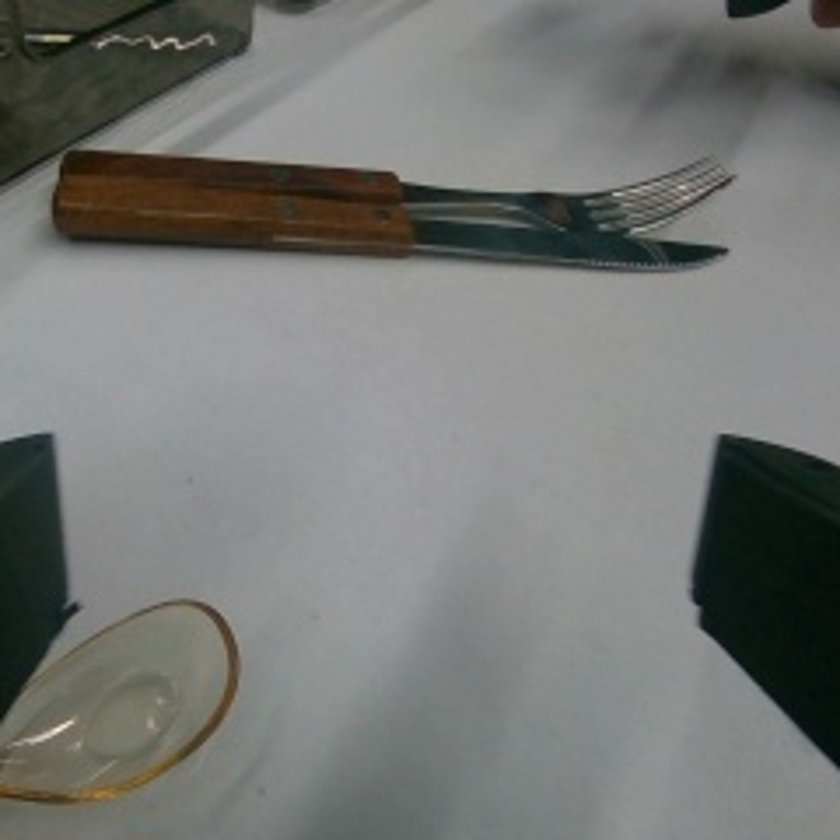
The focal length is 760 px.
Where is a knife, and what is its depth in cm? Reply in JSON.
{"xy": [127, 208], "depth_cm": 20.1}
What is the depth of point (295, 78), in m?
0.283
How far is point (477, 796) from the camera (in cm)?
13.0
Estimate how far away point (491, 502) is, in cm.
17.1
